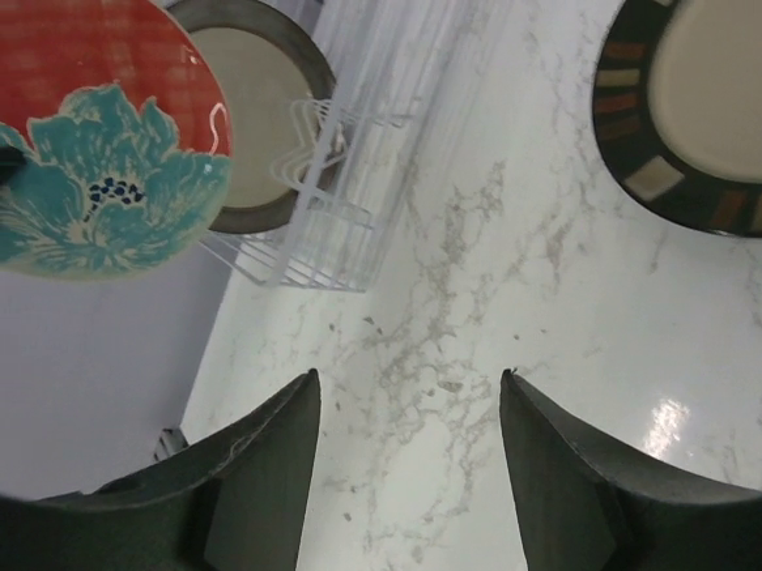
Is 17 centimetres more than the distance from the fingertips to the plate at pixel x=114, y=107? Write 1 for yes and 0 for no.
0
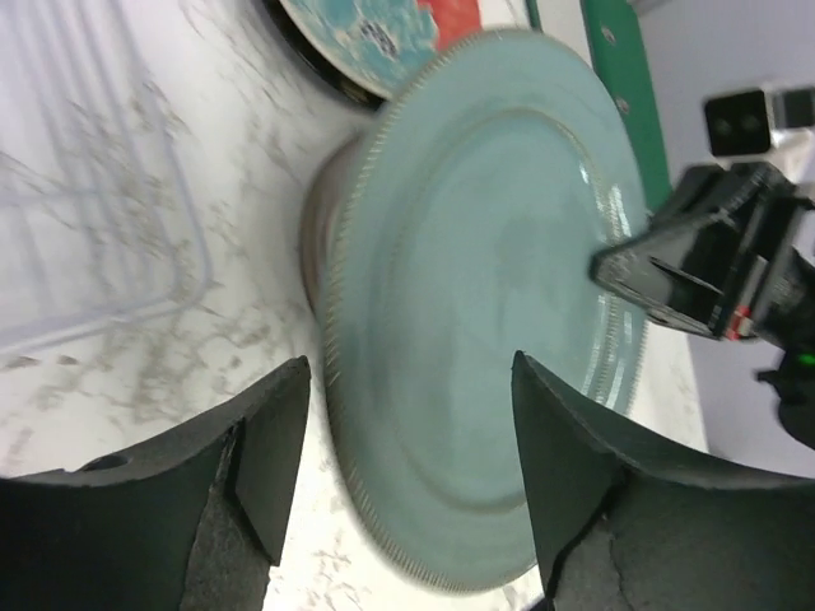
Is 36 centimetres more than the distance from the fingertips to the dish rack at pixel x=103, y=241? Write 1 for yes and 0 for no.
1
